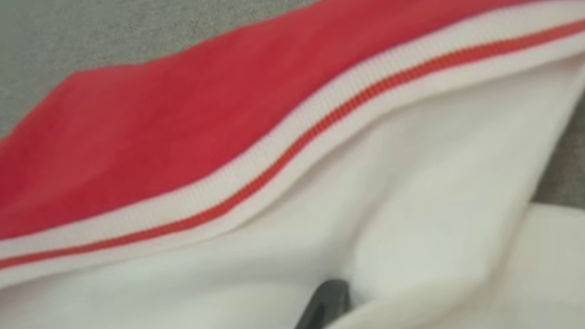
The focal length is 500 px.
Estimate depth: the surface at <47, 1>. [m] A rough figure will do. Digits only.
0.25
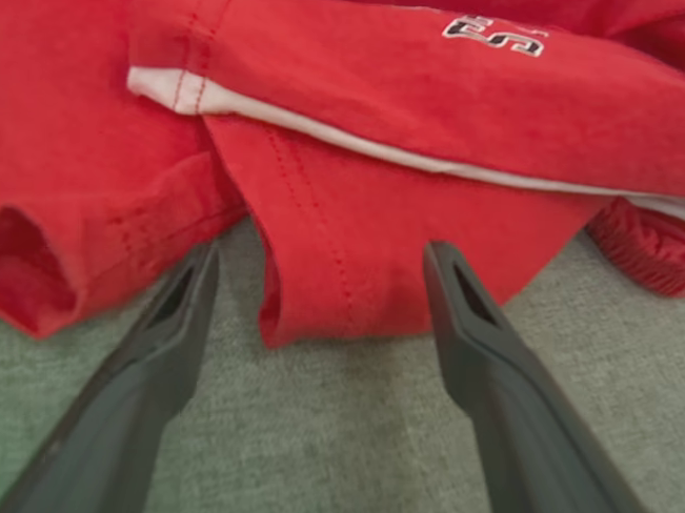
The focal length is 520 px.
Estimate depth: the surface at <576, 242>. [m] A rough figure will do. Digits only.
0.16
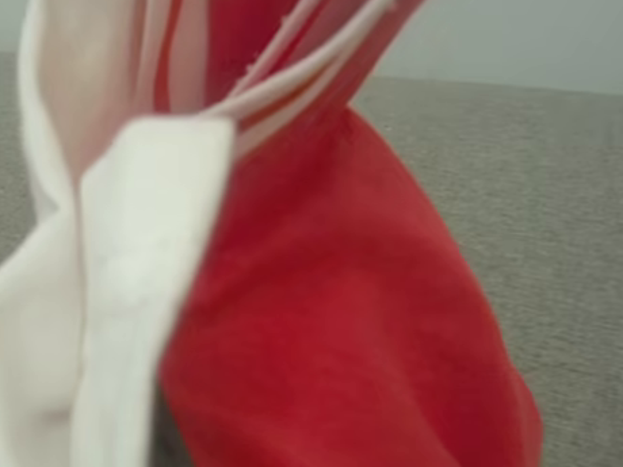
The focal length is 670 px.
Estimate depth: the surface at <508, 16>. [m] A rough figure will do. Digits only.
0.50
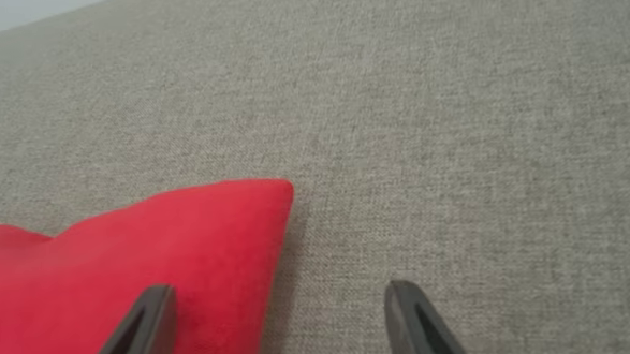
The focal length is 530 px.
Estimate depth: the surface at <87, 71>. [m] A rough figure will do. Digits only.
0.27
